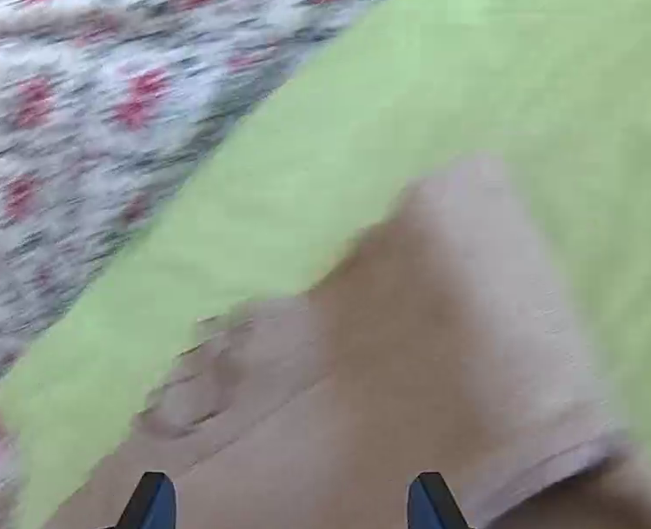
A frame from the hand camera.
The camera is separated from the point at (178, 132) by 416 mm.
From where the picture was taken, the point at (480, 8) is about 337 mm away.
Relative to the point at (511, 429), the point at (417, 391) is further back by 68 mm.
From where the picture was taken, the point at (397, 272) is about 267 mm away.
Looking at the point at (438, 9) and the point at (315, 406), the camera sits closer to the point at (315, 406).
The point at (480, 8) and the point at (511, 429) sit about 297 mm from each other.
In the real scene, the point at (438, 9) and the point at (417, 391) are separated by 272 mm, point to point.
